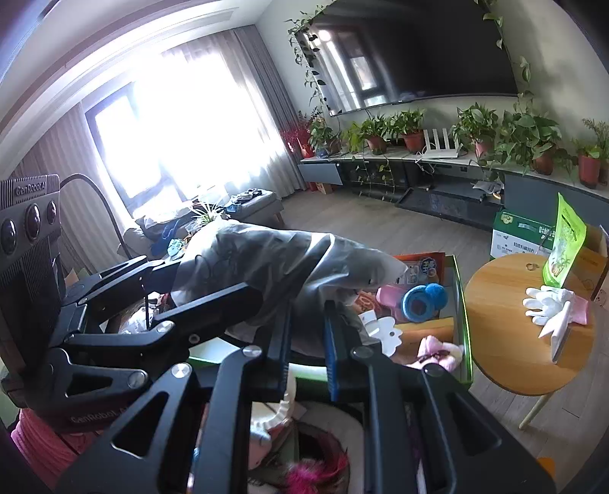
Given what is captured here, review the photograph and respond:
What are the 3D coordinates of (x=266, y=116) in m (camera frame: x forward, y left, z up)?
(2.363, 0.458, 1.514)

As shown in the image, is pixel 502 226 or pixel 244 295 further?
pixel 502 226

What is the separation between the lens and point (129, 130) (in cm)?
174.7

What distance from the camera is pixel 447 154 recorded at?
110.5 cm

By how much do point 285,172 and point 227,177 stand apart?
687mm

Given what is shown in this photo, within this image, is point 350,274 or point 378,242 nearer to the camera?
point 350,274

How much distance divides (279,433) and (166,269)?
0.742 feet

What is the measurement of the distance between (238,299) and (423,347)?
8.89 inches

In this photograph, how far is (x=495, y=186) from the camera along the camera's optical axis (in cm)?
101.3

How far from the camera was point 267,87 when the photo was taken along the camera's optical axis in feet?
7.241

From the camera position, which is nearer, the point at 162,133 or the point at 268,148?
the point at 162,133

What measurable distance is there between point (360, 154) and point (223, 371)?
1862 millimetres

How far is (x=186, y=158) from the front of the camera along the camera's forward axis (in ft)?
7.209

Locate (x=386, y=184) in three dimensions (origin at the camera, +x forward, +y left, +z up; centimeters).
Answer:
(159.9, -58.6, 46.3)

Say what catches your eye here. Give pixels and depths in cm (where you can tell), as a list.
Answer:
- round wooden table (506, 353)
- green box (463, 315): 23.8 cm
- green pouch (563, 243)

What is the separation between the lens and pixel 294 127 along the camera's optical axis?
2453 millimetres

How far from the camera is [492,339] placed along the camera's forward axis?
0.317 metres

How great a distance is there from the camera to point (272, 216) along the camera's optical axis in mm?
2139
